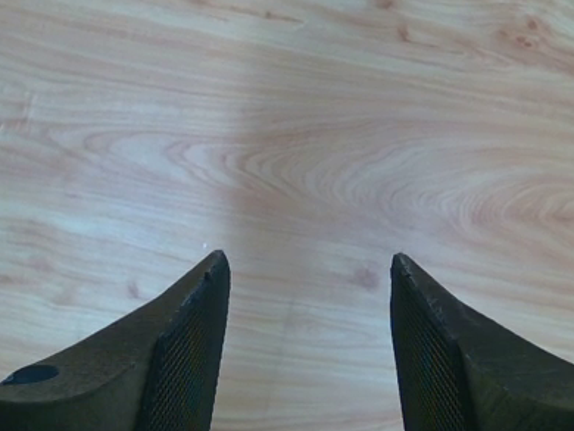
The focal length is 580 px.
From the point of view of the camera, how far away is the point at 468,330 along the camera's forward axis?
9.5 cm

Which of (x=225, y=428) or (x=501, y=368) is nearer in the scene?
(x=501, y=368)

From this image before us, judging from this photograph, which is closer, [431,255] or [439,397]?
[439,397]

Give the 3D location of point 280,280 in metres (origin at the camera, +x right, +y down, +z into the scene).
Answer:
(-0.004, 0.037, 0.331)

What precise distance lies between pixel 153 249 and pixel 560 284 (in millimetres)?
244

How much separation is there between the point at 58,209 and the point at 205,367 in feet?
0.740

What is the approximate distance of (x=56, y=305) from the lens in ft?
1.051

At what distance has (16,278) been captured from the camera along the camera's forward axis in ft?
1.038

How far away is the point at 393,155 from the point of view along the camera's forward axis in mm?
326

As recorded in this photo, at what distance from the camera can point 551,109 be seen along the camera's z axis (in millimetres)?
332

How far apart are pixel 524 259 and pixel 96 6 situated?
28.3 cm

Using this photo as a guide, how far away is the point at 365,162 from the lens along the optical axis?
1.068ft

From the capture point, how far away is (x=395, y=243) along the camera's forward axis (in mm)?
334

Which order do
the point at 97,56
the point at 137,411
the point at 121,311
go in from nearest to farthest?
the point at 137,411 → the point at 97,56 → the point at 121,311

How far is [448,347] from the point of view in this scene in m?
0.088

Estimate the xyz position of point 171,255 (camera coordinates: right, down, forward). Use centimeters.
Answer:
(-6.4, 2.2, 32.2)

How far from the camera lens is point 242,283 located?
329 mm

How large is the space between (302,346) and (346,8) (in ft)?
0.636

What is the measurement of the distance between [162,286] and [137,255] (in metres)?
0.022

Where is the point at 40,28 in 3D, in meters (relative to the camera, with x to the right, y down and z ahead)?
(-0.128, -0.097, 0.299)

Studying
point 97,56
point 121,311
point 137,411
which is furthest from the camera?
point 121,311

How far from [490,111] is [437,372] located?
0.878 ft

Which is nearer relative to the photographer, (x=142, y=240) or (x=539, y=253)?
(x=142, y=240)
